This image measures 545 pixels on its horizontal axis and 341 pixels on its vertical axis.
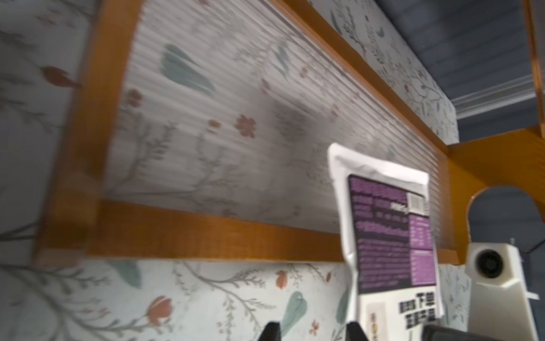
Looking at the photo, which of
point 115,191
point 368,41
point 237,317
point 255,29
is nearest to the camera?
point 115,191

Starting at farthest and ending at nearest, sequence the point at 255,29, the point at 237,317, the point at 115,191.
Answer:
the point at 255,29 → the point at 237,317 → the point at 115,191

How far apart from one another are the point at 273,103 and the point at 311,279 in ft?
0.423

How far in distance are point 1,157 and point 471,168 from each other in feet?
1.663

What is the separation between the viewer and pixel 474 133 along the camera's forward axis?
617 millimetres

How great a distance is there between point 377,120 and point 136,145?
256 millimetres

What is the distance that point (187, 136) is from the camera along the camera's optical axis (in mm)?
157

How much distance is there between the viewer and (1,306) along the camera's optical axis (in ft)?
0.343

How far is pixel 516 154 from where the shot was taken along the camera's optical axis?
352mm

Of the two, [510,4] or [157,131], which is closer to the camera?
[157,131]

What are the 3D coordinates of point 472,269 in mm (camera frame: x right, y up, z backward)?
(161, -74, -190)

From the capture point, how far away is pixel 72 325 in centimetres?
11.4

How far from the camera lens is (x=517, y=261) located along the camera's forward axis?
170 millimetres

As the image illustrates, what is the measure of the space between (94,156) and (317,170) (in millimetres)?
161

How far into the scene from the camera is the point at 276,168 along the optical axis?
7.68 inches

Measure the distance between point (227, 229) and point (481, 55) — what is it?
0.617 meters

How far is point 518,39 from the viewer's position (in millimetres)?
447

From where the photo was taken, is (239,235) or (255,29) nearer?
(239,235)

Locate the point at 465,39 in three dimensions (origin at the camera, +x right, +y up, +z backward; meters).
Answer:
(0.360, 0.228, -0.459)

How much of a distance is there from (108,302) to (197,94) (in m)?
0.107

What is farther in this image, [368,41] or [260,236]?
[368,41]

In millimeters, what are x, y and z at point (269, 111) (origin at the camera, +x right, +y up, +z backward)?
(-1, 40, -200)

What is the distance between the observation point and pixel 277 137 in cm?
20.1
